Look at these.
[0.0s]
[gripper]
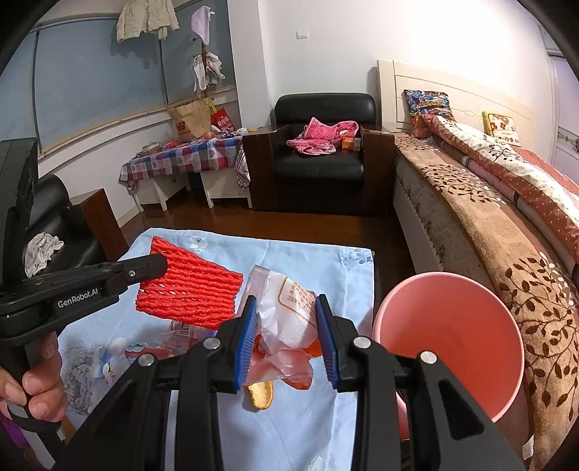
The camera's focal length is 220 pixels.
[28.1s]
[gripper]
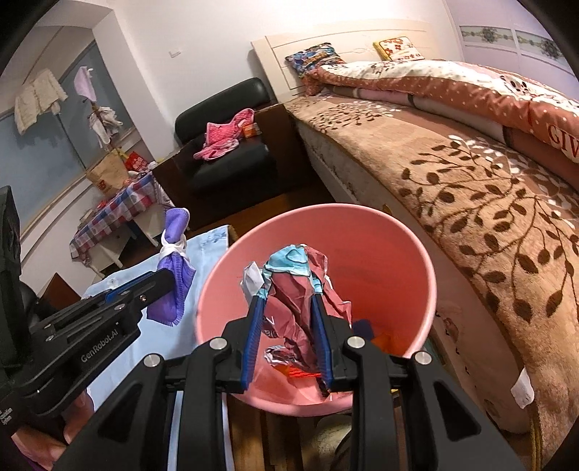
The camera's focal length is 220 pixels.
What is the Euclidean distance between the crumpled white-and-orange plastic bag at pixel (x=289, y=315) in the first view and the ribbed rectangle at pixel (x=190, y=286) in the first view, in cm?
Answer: 10.3
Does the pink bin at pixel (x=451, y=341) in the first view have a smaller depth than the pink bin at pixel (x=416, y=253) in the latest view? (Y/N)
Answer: N
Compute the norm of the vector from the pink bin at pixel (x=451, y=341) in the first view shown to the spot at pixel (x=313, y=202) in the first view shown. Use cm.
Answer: 118.4
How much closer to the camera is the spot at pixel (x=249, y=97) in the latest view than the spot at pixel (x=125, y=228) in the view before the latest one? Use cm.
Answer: 26.3
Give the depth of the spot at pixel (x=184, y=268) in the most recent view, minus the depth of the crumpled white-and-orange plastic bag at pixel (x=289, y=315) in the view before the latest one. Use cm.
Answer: 5.7
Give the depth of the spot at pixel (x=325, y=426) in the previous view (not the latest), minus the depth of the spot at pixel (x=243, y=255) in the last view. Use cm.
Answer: -10.5
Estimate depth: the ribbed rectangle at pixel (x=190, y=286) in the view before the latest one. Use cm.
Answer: 17.2
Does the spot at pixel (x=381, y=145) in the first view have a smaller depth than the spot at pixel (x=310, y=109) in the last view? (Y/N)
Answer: N
